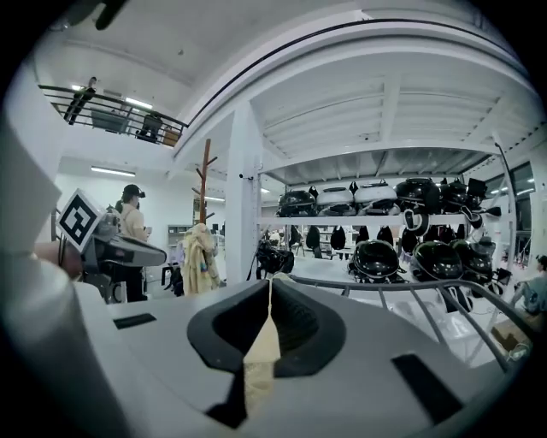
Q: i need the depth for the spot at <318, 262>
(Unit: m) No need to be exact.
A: 1.2 meters from the camera.
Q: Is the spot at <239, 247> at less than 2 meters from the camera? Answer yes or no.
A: Yes.
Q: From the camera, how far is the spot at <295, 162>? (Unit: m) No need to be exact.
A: Roughly 0.9 meters.
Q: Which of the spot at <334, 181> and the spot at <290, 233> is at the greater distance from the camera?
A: The spot at <290, 233> is the farther one.
